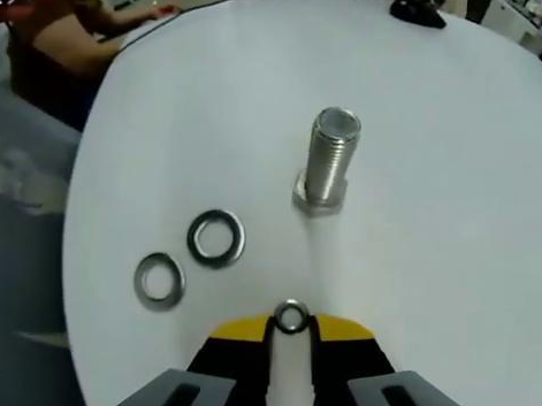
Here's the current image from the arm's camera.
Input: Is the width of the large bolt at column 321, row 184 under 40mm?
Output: Yes
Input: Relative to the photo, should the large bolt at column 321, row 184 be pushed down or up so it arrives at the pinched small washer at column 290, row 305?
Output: Down
